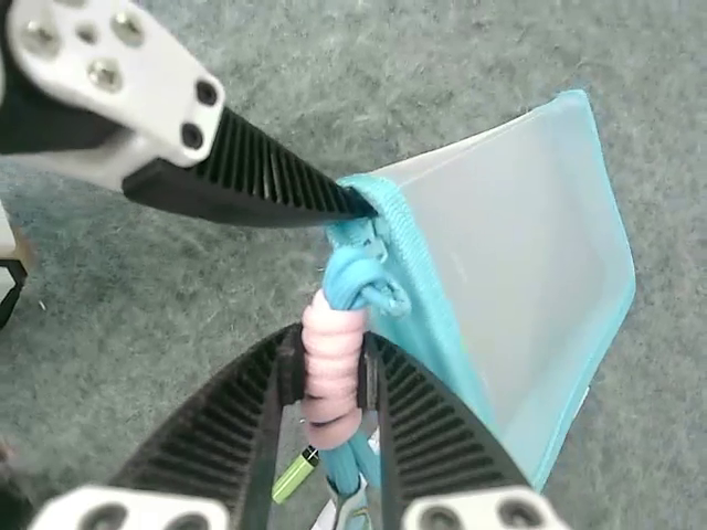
The z-distance from the camera to the spot at pixel 595,401 is twelve inches.
The spot at pixel 657,446 and the spot at pixel 314,391 sit about eleven inches from each other.
The camera is separated from the spot at pixel 225,496 by three inches.
The spot at pixel 41,329 sits ten inches from the camera.
The camera's distance to the spot at pixel 419,128 comes out to twelve inches.
